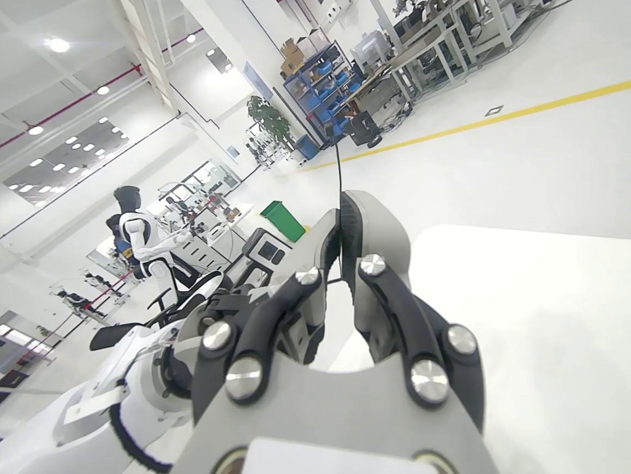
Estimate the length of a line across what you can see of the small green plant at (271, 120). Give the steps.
True span ≈ 130.8 cm
Opposite edges: (248, 99), (295, 143)
Span in the image = √((295 − 248)² + (143 − 99)²) = 64 px
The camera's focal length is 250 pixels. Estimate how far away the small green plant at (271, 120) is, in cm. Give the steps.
Distance from the camera = focal length × true span / span in the image = 250 × 130.8 / 64 = 510.9 cm
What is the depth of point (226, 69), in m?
6.720
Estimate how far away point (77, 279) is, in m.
5.269
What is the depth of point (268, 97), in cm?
497.5
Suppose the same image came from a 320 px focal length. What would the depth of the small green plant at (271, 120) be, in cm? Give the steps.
Distance from the camera = focal length × true span / span in the image = 320 × 130.8 / 64 = 654.0 cm
